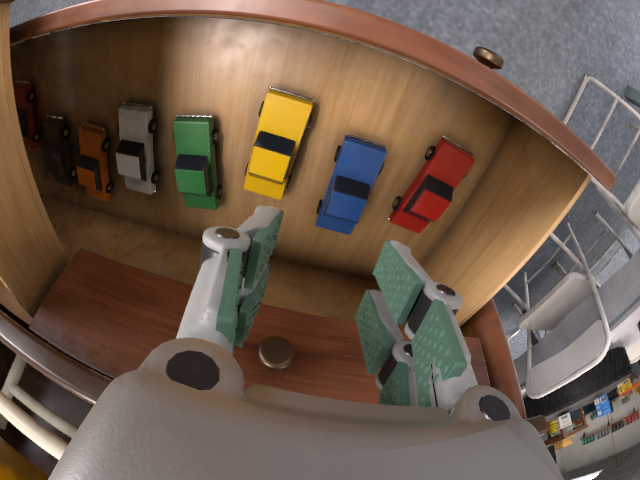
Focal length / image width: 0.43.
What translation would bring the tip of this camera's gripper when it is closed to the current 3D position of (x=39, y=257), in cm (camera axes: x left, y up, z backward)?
(30.0, 0.2, -5.2)

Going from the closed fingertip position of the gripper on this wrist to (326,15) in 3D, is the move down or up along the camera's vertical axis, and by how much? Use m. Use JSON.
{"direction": "up", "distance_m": 0.135}

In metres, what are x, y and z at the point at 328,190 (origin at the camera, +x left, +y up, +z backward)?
(-0.011, 0.064, -0.346)

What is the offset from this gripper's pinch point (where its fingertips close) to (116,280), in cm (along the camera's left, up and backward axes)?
(21.0, -2.1, -9.6)

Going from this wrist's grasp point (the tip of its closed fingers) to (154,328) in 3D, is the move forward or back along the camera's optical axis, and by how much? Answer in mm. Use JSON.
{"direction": "forward", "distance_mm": 78}

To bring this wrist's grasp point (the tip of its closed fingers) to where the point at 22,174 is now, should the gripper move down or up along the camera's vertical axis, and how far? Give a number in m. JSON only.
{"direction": "up", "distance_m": 0.081}

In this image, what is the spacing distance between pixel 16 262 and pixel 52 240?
58 millimetres

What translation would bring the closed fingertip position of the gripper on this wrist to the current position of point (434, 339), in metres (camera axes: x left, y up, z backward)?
(-0.033, -0.009, 0.055)

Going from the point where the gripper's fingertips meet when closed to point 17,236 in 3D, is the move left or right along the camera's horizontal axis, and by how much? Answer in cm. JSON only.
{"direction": "left", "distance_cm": 29.0}

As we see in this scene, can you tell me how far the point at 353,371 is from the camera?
23.1cm

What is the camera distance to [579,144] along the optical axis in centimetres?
12.7

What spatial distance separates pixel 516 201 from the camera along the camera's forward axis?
258 mm

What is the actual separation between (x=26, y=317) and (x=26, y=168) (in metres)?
0.235

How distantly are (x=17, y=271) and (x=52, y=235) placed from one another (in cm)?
6.3

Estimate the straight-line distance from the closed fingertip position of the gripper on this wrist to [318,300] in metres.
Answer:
0.320

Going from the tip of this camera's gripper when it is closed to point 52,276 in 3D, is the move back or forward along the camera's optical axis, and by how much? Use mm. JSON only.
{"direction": "forward", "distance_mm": 76}

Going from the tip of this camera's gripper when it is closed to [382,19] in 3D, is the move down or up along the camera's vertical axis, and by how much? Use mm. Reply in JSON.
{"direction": "up", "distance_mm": 133}

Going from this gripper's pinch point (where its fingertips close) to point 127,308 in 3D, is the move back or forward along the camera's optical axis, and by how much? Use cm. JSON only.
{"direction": "forward", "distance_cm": 8.1}

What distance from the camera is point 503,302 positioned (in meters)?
1.530

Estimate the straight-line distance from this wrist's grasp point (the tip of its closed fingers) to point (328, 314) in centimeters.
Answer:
31.2
